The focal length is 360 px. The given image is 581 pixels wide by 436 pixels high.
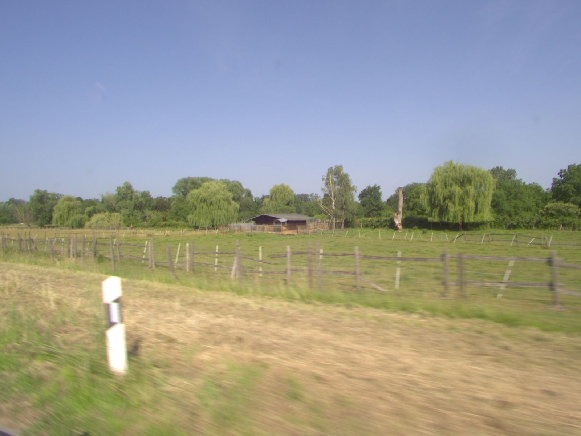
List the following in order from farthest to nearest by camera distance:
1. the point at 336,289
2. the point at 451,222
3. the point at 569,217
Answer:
the point at 451,222
the point at 569,217
the point at 336,289

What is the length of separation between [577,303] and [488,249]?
2766 centimetres

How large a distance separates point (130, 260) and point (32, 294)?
52.6 ft

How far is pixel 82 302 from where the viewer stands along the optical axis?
732 cm

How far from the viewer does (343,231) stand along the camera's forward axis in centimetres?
6994

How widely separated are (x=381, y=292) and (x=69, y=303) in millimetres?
8506

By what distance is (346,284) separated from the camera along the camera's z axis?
44.4ft

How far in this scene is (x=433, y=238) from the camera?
173 ft

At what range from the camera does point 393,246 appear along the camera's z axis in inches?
1580

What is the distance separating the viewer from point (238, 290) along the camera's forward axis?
1007cm

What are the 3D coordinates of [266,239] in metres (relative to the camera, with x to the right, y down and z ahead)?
(-3.64, 3.32, 56.07)

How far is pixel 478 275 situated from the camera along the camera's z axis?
1619 cm

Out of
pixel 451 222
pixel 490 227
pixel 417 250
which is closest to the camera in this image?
pixel 417 250

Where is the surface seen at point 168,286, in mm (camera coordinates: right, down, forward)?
(-3546, 1935, 10571)

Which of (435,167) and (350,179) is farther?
(350,179)

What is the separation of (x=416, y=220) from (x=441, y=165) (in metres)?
11.8

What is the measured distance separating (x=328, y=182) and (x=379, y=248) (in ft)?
139

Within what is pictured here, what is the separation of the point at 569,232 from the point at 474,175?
16926 millimetres

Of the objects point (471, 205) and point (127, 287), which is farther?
point (471, 205)

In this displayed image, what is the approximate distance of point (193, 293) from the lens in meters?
9.72

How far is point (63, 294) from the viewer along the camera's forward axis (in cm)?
815

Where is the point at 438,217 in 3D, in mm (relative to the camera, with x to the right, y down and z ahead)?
(27766, -11, 65286)

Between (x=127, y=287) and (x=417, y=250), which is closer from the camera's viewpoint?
(x=127, y=287)
